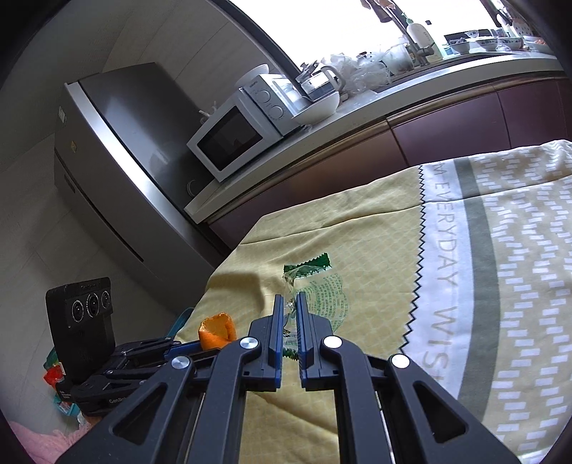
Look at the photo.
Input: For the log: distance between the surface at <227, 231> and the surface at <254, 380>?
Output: I get 0.787 m.
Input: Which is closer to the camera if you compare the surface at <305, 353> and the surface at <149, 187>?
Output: the surface at <305, 353>
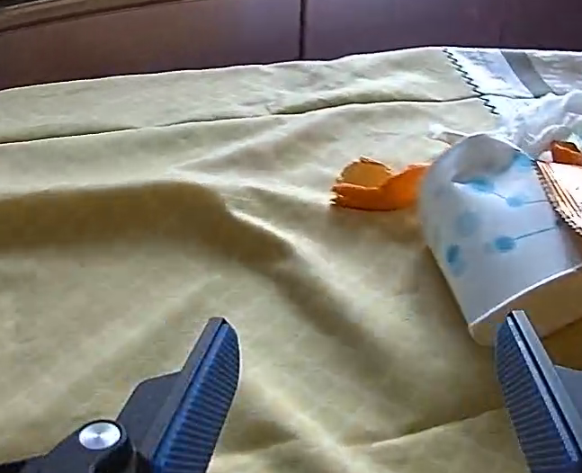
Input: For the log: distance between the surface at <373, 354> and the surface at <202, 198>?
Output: I get 0.106 m.
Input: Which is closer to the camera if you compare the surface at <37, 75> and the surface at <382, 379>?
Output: the surface at <382, 379>
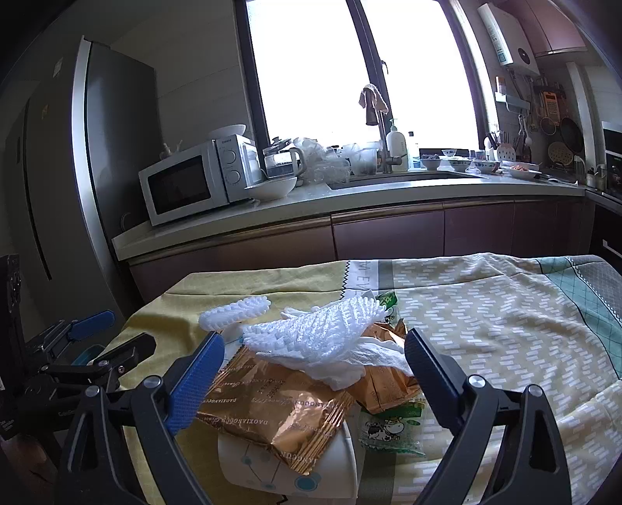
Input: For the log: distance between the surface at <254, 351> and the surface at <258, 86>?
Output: I get 1.325 m.
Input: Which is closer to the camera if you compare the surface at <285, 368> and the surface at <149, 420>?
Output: the surface at <149, 420>
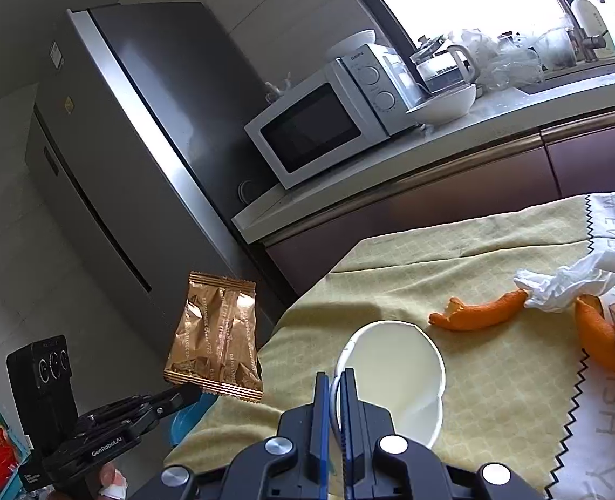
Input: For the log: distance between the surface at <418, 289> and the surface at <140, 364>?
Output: I get 1.520 m.
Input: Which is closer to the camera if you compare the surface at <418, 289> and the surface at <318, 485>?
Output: the surface at <318, 485>
